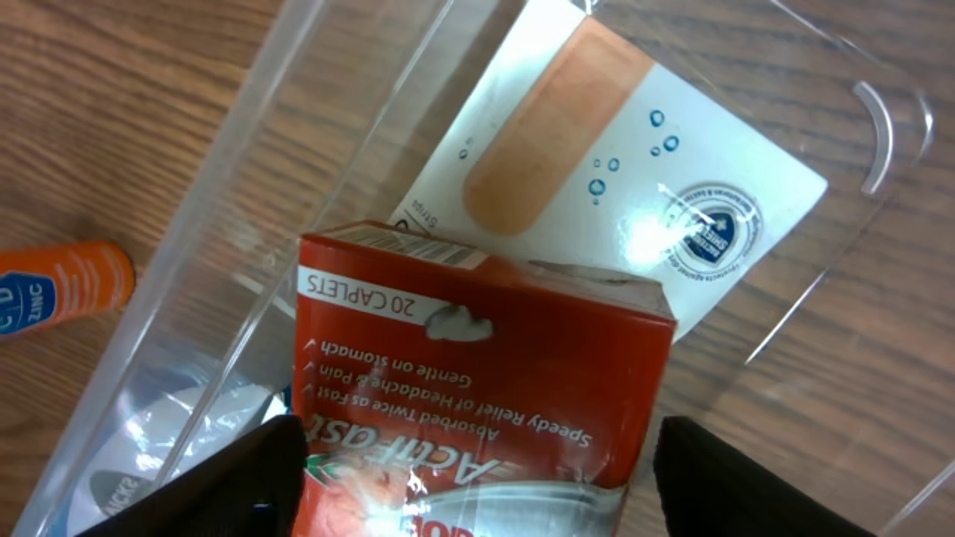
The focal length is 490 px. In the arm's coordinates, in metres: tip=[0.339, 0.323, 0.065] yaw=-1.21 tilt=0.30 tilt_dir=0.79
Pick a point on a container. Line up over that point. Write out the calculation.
Container: at (811, 393)
Spot straight below the gripper: (474, 436)
Gap right in the image ≈ 0.099 m
Gap up in the image ≈ -0.014 m (as if seen from straight overhead; perspective puts the point's pixel above the landing spot)
Image right, in the arm's axes = (cos(yaw), sin(yaw)) = (cos(-1.21), sin(-1.21)) = (0.353, -0.936)
Image up, in the arm's axes = (-sin(yaw), cos(yaw)) = (0.936, 0.353)
Move = gap right · image right + gap up · image up = 0.099 · (0.353, -0.936) + (-0.014) · (0.936, 0.353) = (0.022, -0.098) m
Target = tip + move = (0.339, 0.323) + (0.022, -0.098) = (0.361, 0.225) m
Distance to move = √(0.022² + (-0.098)²) = 0.100 m
Lined up before moving (within 0.02 m)? 0.100 ≥ 0.02, so no
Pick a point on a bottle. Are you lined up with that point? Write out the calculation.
Bottle: at (64, 282)
Spot straight below the gripper: (474, 436)
Gap right in the image ≈ -0.143 m
Gap up in the image ≈ 0.020 m
Image right, in the arm's axes = (cos(yaw), sin(yaw)) = (cos(-1.21), sin(-1.21)) = (0.353, -0.936)
Image up, in the arm's axes = (-sin(yaw), cos(yaw)) = (0.936, 0.353)
Move = gap right · image right + gap up · image up = -0.143 · (0.353, -0.936) + 0.020 · (0.936, 0.353) = (-0.032, 0.141) m
Target = tip + move = (0.339, 0.323) + (-0.032, 0.141) = (0.307, 0.464) m
Distance to move = √((-0.032)² + 0.141²) = 0.145 m
Lined up (within 0.02 m)? 0.145 ≥ 0.02, so no
